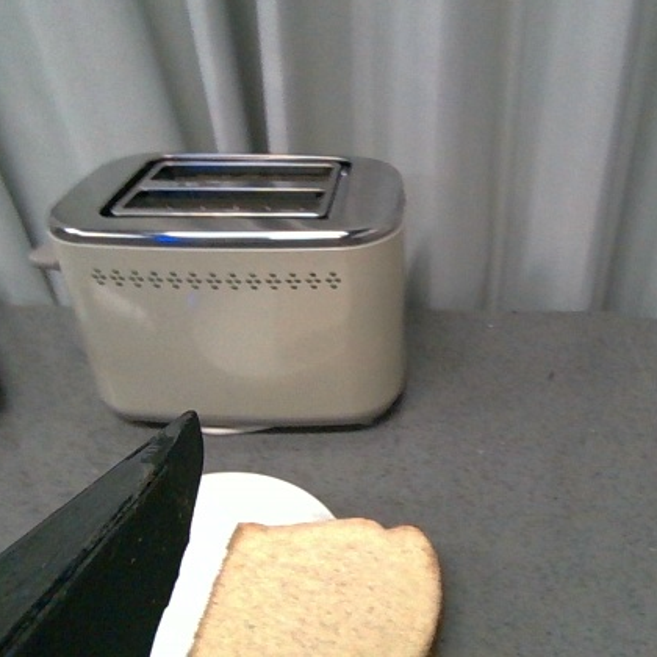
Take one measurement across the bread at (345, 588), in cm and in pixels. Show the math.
Physical span: about 13.5 cm
Edges: (213, 588), (440, 588)
Apparent span = 440 - 213 = 227 px
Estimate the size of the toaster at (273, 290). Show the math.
Physical span: about 23.5 cm
Edges: (69, 290), (404, 290)
Apparent span = 404 - 69 = 335 px
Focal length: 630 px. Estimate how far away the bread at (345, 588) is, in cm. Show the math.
Depth = focal length * physical span / apparent span = 630 * 13.5 / 227 = 37.5 cm
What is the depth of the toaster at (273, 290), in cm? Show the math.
Depth = focal length * physical span / apparent span = 630 * 23.5 / 335 = 44.2 cm
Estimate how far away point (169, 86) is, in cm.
58.1
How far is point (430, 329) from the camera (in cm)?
62.9
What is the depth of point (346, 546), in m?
0.37
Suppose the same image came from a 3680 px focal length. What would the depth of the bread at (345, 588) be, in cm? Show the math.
Depth = focal length * physical span / apparent span = 3680 * 13.5 / 227 = 218.9 cm
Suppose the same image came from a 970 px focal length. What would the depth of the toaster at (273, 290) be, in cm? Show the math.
Depth = focal length * physical span / apparent span = 970 * 23.5 / 335 = 68.0 cm
